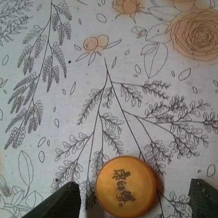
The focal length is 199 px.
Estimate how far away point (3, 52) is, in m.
0.138
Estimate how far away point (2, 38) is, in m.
0.142
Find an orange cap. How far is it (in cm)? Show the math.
Location: (127, 187)
Edge pixels: (95, 191), (158, 182)
Size in the image = sqrt((158 - 95)**2 + (191 - 182)**2) = 64 px
Real size ~ 3.1 cm
Depth = focal length * real size / size in the image = 199 * 3.1 / 64 = 9.6 cm
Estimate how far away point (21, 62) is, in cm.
13.4
